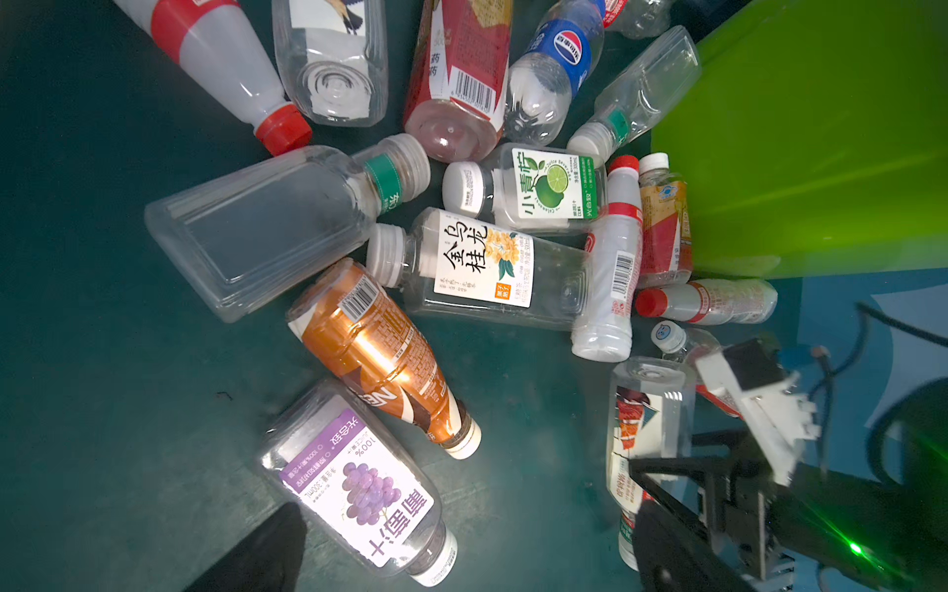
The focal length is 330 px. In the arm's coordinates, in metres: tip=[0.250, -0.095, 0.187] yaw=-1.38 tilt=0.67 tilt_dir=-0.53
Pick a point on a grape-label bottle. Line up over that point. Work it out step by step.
Grape-label bottle: pixel (334, 459)
Where the gripper would land: (366, 404)
Gap right in the image ≈ -0.019 m
Gap up in the image ≈ -0.030 m
Image right, in the arm's axes = (cos(yaw), sin(yaw)) = (cos(-1.38), sin(-1.38)) = (0.190, -0.982)
Image up, in the arm's axes = (-sin(yaw), cos(yaw)) = (0.982, 0.190)
Move = gap right × image right + gap up × image up = -0.019 × (0.190, -0.982) + (-0.030) × (0.982, 0.190) = (-0.033, 0.013) m
Target = tip + move = (0.250, -0.095) + (-0.033, 0.013) = (0.217, -0.082) m
Distance to move = √((-0.033)² + 0.013²) = 0.035 m
Lined up before moving (within 0.02 m)? 0.035 ≥ 0.02, so no
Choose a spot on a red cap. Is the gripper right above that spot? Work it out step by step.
Red cap: pixel (284, 132)
Where the gripper would land: (366, 404)
Gap right in the image ≈ -0.048 m
Gap up in the image ≈ 0.158 m
Image right, in the arm's axes = (cos(yaw), sin(yaw)) = (cos(-1.38), sin(-1.38)) = (0.190, -0.982)
Image up, in the arm's axes = (-sin(yaw), cos(yaw)) = (0.982, 0.190)
Move = gap right × image right + gap up × image up = -0.048 × (0.190, -0.982) + 0.158 × (0.982, 0.190) = (0.146, 0.077) m
Target = tip + move = (0.250, -0.095) + (0.146, 0.077) = (0.396, -0.018) m
Distance to move = √(0.146² + 0.077²) = 0.165 m
Lined up (within 0.02 m)? 0.165 ≥ 0.02, so no
